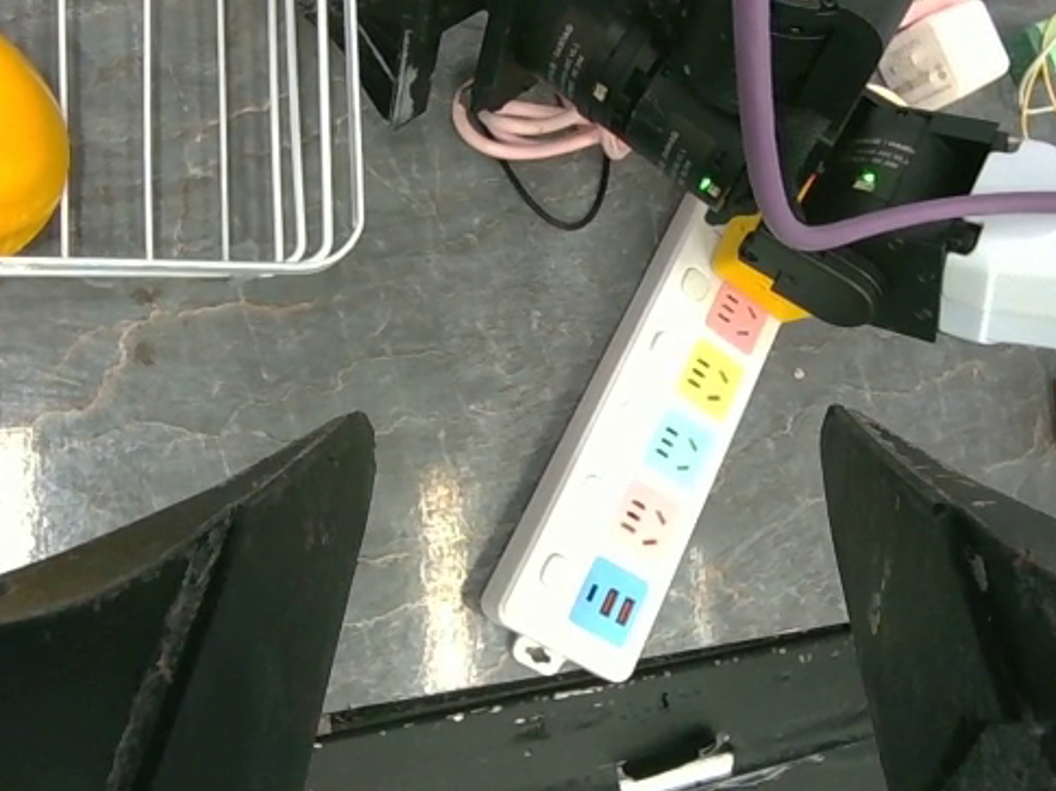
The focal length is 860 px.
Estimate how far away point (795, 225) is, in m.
0.259
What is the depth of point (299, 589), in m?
0.115
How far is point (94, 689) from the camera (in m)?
0.069
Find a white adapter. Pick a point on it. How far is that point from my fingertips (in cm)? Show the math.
Where the fingertips would meet: pixel (594, 436), depth ≈ 14.9 cm
White adapter: pixel (948, 55), depth ≈ 54.7 cm
Forward = object depth − fingertip depth = 54.7 − 14.9 = 39.8 cm
Right of the fingertips ≈ 22.3 cm
Down from the fingertips ≈ -19.5 cm
Straight-line distance = √(forward² + right² + down²) = √(39.8² + 22.3² + (-19.5)²) = 49.6 cm
